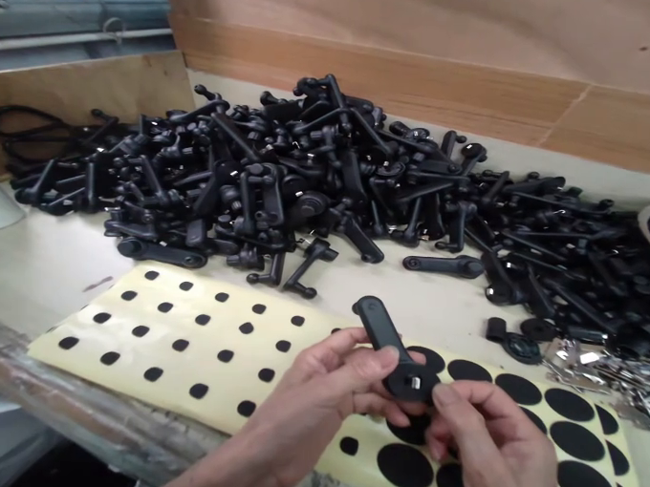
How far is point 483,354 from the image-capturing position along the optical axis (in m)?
0.31

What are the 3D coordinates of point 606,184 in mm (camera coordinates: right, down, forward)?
(443, -123, 447)

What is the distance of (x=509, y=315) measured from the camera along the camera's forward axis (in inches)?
13.63

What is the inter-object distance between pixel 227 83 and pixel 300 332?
63.5 cm

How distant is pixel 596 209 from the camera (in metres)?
0.42

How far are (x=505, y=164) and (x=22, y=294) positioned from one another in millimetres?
676

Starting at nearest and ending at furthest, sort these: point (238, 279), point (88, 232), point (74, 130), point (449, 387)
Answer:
point (449, 387), point (238, 279), point (88, 232), point (74, 130)

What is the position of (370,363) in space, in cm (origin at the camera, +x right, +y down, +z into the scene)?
(3.2, 10.7, 21.5)

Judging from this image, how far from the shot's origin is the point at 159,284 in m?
0.33

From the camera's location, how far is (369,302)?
25.2 cm

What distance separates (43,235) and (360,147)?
43.2 cm

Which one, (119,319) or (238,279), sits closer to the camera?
(119,319)

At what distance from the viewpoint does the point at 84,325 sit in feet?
0.96

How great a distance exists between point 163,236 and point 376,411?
0.32 m

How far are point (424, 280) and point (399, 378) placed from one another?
0.18 m

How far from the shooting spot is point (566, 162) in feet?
1.45

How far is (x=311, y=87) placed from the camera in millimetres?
375

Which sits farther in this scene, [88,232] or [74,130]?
[74,130]

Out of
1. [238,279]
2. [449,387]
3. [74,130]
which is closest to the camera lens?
[449,387]

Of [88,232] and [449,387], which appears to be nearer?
[449,387]

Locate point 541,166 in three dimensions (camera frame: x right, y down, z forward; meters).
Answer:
(0.349, -0.164, 0.456)

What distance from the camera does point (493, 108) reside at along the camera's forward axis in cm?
41.7

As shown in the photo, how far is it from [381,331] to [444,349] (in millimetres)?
110
